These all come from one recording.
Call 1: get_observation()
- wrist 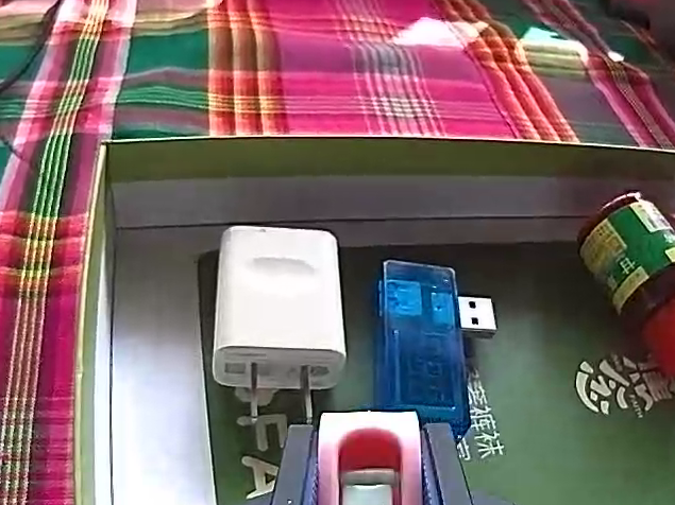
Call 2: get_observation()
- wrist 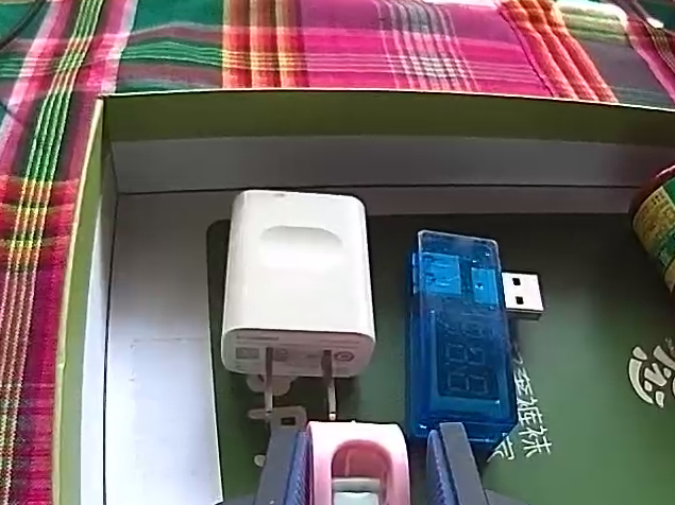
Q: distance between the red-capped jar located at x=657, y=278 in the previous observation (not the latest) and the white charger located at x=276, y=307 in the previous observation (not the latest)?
The segment joining the red-capped jar located at x=657, y=278 in the previous observation (not the latest) and the white charger located at x=276, y=307 in the previous observation (not the latest) has a length of 11.4 cm.

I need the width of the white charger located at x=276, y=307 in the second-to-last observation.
Edge to edge, the white charger located at x=276, y=307 in the second-to-last observation spans 3.2 cm.

